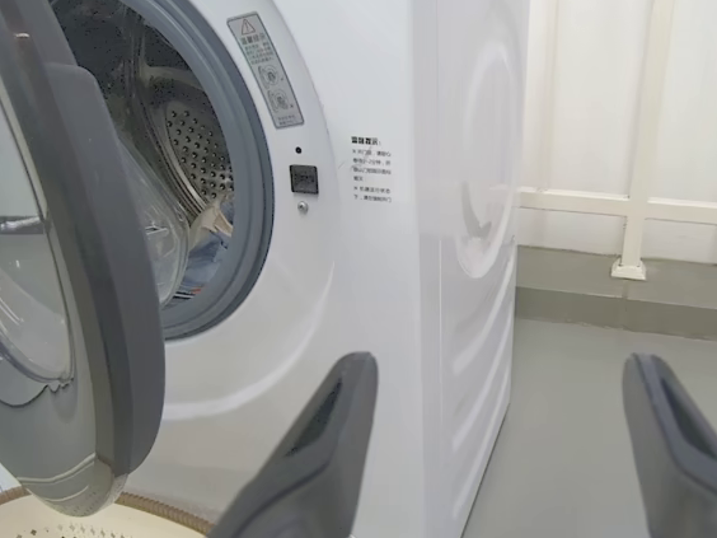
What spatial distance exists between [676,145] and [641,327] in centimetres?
36.0

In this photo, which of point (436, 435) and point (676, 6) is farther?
point (676, 6)

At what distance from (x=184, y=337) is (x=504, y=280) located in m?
0.361

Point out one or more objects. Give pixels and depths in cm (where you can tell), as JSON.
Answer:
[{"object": "clothes", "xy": [202, 258]}, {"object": "white railing", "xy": [652, 75], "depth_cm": 106.3}]

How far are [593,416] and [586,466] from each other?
115 millimetres

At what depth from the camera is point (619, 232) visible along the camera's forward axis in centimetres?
125.9

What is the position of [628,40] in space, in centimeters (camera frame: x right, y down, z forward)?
(49.2, -42.5, 108.6)

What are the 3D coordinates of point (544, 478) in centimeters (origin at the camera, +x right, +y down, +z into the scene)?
(23.9, 27.3, 78.7)

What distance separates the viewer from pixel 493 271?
692 millimetres

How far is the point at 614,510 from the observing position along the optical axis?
721 mm

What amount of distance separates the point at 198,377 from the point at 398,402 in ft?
0.648

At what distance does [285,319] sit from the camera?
0.529m

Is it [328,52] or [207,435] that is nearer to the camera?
[328,52]

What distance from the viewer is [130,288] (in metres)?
0.325

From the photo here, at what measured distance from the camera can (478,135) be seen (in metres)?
0.554

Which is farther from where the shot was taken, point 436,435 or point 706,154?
point 706,154

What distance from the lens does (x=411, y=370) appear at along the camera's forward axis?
48.3 cm

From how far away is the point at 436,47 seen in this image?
0.423 m
